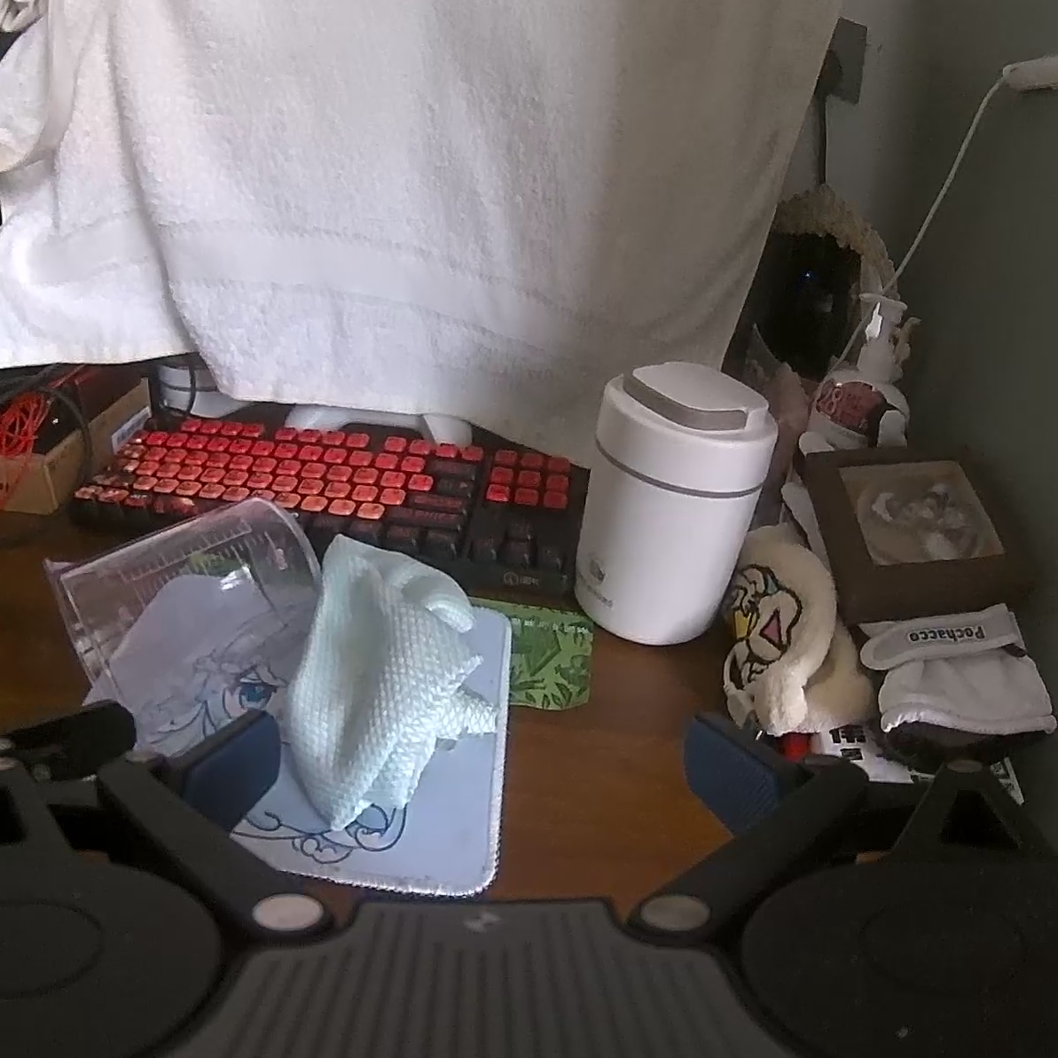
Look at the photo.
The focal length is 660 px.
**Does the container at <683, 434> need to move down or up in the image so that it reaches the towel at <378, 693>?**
down

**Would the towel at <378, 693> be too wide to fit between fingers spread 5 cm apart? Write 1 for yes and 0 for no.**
1

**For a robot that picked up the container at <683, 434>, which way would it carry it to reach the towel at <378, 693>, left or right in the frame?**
left

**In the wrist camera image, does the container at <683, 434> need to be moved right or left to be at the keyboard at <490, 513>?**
left

